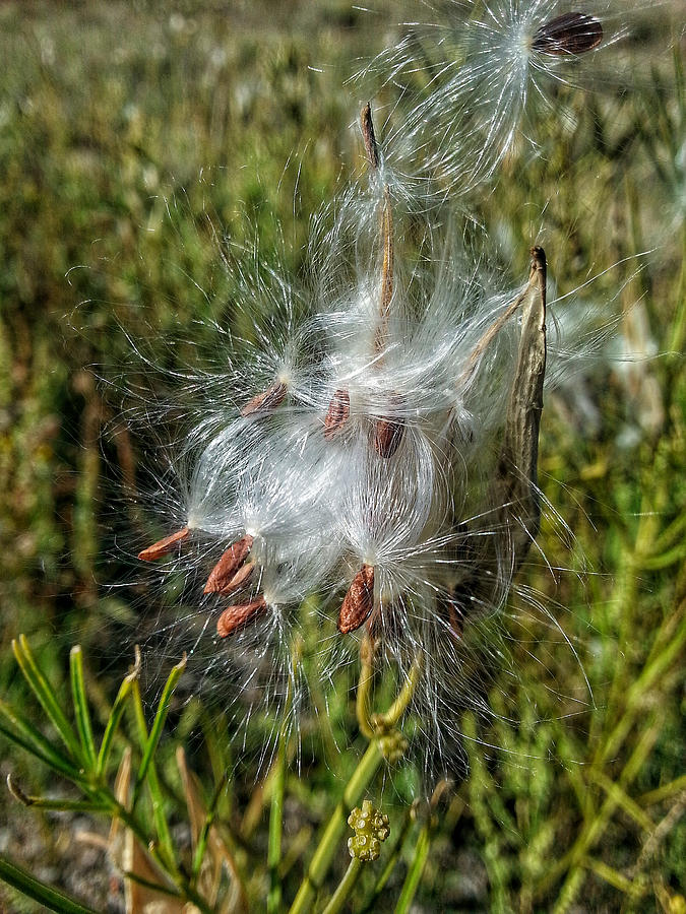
- What is the depth value of the dried seed pod husk at (523, 420), in millimeters?
- approximately 101 millimetres
- How far away from the viewer does the brown seed at (568, 35) sit, in millimeters?
- approximately 107 millimetres
